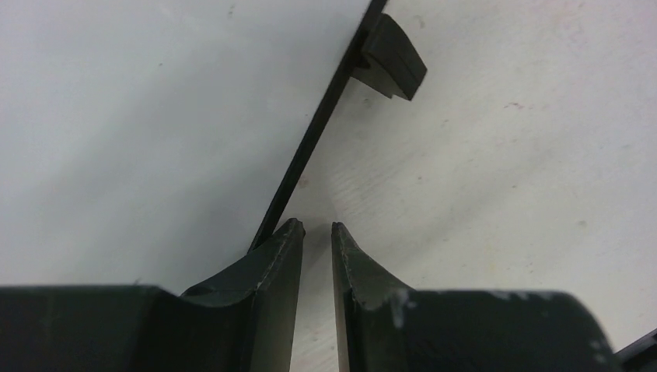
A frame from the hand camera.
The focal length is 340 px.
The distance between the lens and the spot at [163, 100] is 12.9 centimetres.
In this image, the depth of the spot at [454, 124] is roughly 14.7 centimetres.
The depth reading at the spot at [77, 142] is 13.0 centimetres.
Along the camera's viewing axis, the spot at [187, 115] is 13.1 centimetres out.
